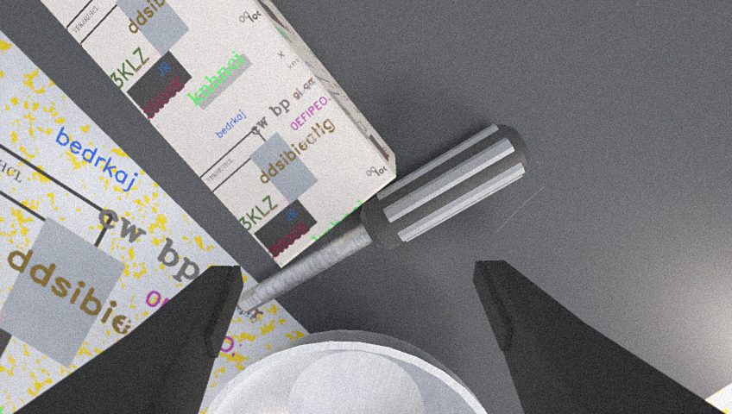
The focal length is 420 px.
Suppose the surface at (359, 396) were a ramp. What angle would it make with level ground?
0 degrees.

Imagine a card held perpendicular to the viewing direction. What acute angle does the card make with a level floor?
14 degrees.

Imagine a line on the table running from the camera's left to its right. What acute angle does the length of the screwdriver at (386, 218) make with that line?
32 degrees.

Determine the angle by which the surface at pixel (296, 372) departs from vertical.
54 degrees.

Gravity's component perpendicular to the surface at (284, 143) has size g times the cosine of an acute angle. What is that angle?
0 degrees.

